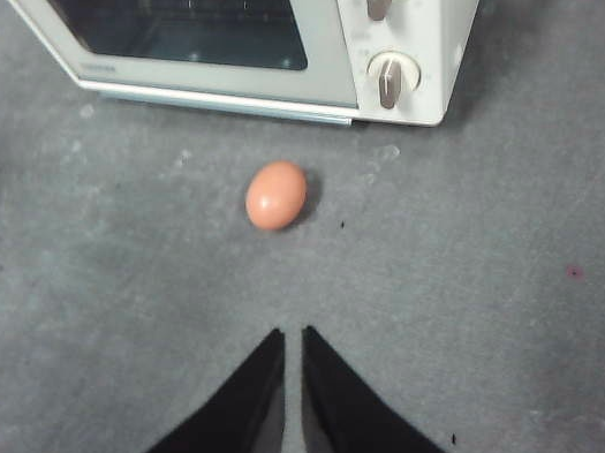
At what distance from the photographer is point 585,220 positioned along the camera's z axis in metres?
0.357

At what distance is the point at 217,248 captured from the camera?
0.414 m

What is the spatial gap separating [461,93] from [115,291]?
1.071ft

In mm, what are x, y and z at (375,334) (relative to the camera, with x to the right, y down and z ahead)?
(48, 72, 349)

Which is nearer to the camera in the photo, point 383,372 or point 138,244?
point 383,372

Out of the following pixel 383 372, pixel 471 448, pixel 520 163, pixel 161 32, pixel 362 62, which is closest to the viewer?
pixel 471 448

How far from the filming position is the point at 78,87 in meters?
0.563

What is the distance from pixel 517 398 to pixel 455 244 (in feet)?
0.351

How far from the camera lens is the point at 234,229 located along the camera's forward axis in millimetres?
419

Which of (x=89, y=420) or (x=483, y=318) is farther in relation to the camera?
(x=89, y=420)

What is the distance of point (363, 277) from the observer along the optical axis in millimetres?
373

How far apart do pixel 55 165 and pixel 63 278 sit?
0.134 m

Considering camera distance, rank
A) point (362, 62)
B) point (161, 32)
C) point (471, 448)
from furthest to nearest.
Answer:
point (161, 32), point (362, 62), point (471, 448)

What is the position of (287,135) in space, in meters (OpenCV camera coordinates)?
(-0.013, -0.081, 0.459)

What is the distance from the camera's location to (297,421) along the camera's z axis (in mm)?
334

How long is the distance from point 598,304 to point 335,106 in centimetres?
23.1

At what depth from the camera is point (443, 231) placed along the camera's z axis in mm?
377

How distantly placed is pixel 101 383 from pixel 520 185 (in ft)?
1.098

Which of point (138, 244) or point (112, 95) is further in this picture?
point (112, 95)

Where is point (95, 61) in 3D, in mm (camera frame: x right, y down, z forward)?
(-193, -154, 480)

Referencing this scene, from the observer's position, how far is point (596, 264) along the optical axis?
34.0cm

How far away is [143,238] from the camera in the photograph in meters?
0.436

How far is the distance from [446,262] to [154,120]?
313 mm
